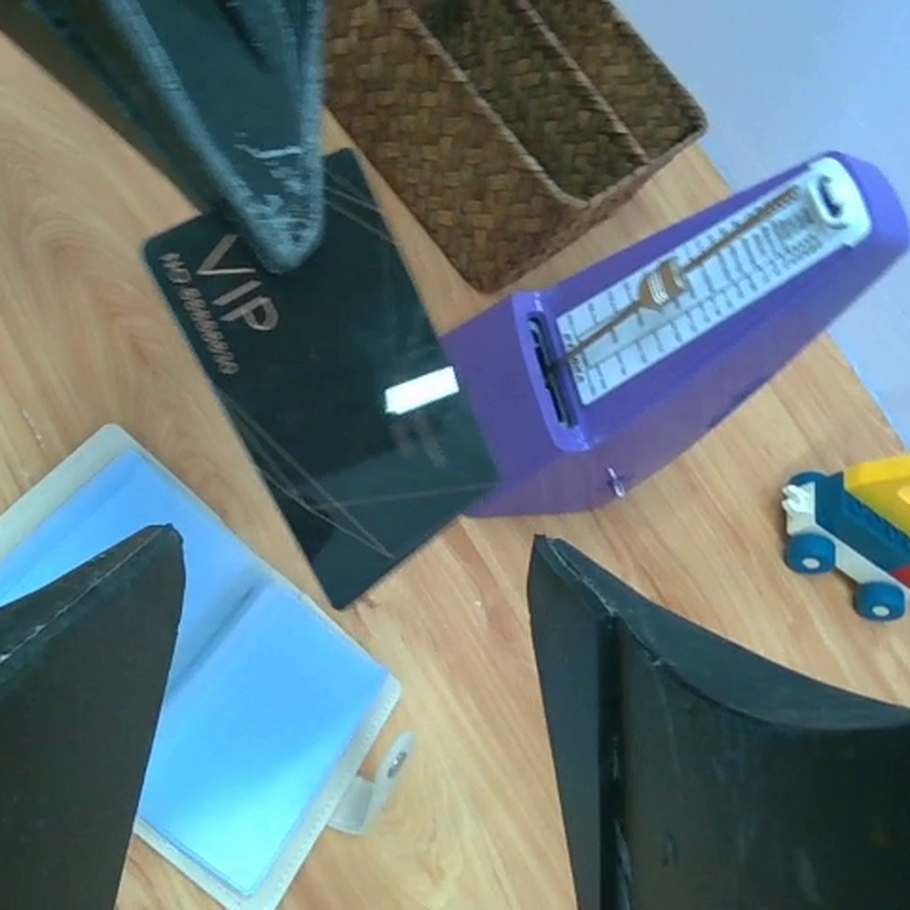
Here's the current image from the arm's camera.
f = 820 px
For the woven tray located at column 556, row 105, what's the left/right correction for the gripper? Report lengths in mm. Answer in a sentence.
The lateral move that lines the hand up with the woven tray located at column 556, row 105 is 104 mm to the right.

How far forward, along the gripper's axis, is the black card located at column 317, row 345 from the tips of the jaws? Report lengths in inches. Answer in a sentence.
Along the gripper's pointing direction, the black card located at column 317, row 345 lies ahead of the fingertips by 1.5 in.

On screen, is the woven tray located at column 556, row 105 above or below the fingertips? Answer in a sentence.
In the photo, the woven tray located at column 556, row 105 is above the fingertips.

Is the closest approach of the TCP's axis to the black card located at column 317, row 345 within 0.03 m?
Yes

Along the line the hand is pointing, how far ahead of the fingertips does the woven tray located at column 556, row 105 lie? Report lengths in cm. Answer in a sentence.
The woven tray located at column 556, row 105 lies ahead of the gripper tips, along the gripper axis, by 37.2 cm.

